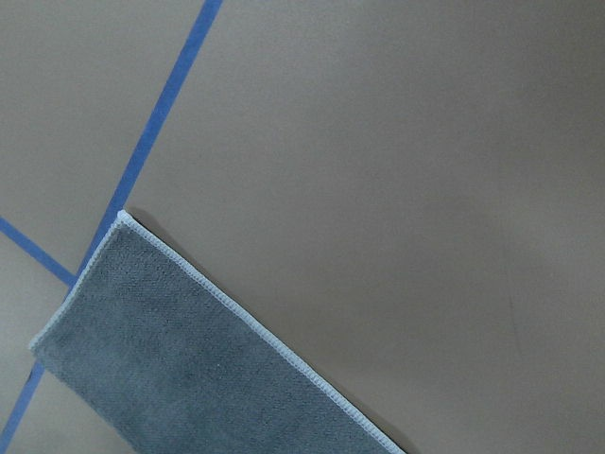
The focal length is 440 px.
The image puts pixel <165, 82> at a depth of twenty-seven centimetres.
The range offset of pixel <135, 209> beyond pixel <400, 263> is five centimetres.
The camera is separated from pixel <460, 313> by twenty-four centimetres.
